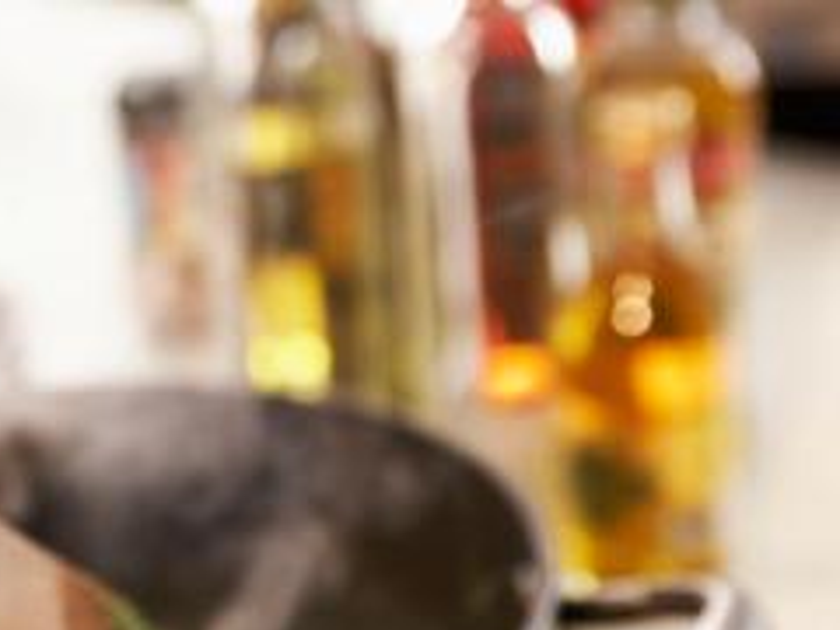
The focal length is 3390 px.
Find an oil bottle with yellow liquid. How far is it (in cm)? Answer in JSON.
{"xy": [642, 355], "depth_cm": 113.5}
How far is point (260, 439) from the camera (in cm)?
106.7
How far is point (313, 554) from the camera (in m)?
1.09
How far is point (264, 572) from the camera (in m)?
1.10
